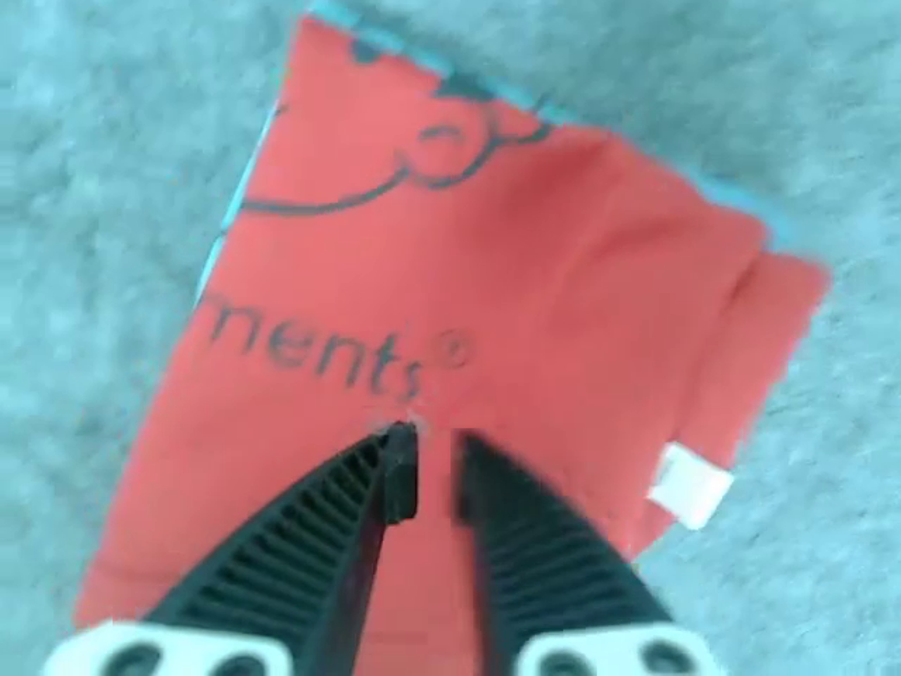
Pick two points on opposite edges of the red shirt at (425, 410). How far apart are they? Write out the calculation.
True size ≈ 14.0 cm
Opposite edges: (193, 317), (646, 498)
Size in pixels = √((646 - 193)² + (498 - 317)²) = 488 px
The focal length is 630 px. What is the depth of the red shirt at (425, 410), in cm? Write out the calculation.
Depth = focal length · true size / size in pixels = 630 · 14.0 / 488 = 18.1 cm
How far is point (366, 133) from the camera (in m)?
0.18
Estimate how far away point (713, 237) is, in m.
0.18
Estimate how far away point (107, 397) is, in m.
0.20
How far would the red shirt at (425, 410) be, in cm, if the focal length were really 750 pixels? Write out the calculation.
Depth = focal length · true size / size in pixels = 750 · 14.0 / 488 = 21.5 cm
